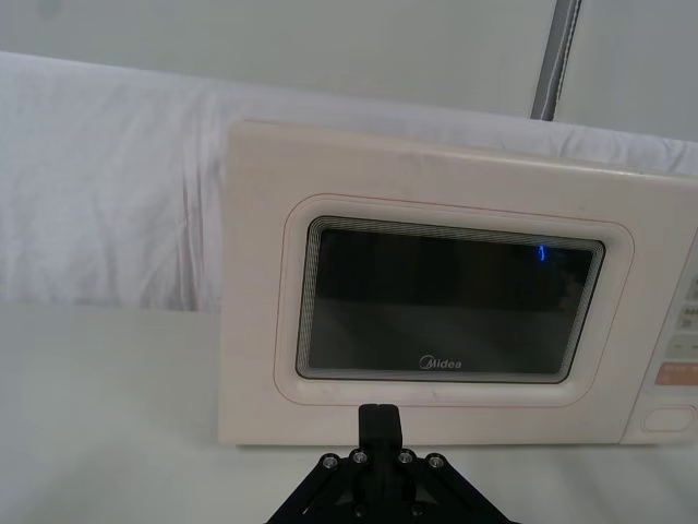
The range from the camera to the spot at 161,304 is 0.65 meters.
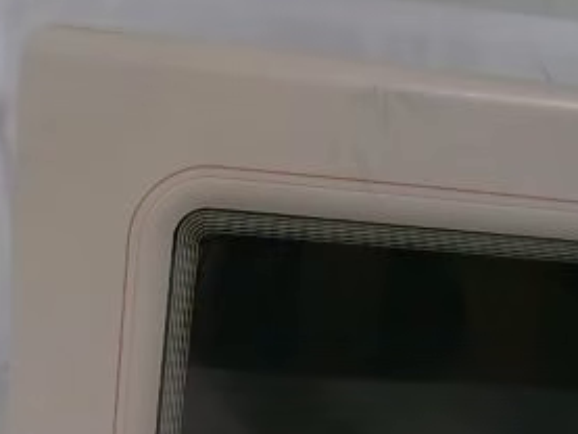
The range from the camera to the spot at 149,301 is 0.29 meters.
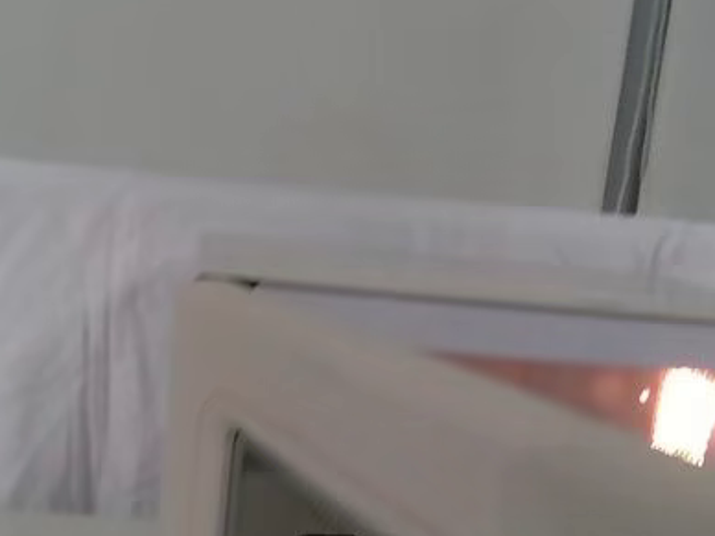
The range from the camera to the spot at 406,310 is 0.35 meters.
